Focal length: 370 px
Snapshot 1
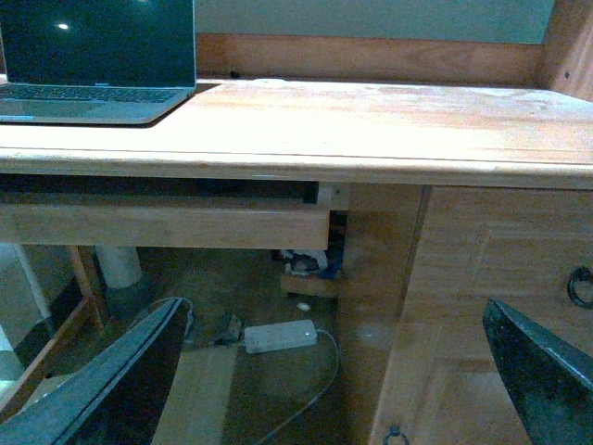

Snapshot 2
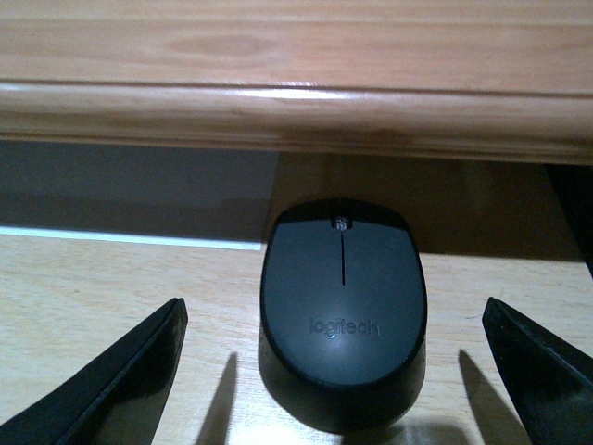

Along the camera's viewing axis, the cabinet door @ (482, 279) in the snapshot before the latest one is 413mm out.
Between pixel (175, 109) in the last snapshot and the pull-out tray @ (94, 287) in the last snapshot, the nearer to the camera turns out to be pixel (175, 109) in the last snapshot.
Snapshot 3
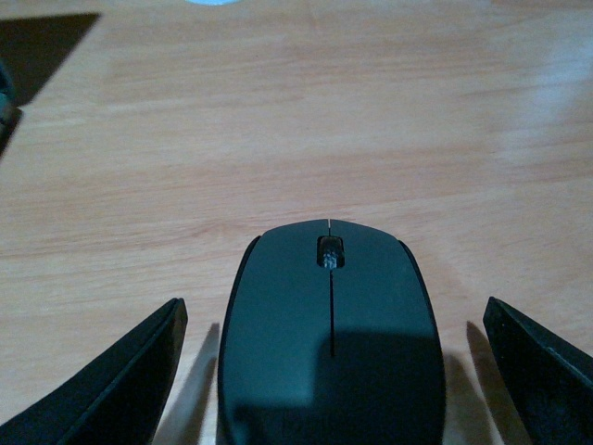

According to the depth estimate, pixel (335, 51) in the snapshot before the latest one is 117mm from the camera.
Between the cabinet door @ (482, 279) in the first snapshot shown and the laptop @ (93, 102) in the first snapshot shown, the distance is 527mm.
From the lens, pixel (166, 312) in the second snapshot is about 88mm away.
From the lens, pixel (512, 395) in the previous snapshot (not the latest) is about 86mm away.
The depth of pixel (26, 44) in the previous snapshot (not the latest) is 131mm.
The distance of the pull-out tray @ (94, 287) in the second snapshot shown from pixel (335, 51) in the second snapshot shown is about 138mm.
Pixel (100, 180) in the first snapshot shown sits 361mm from the camera.
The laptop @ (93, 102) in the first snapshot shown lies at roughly 477mm from the camera.
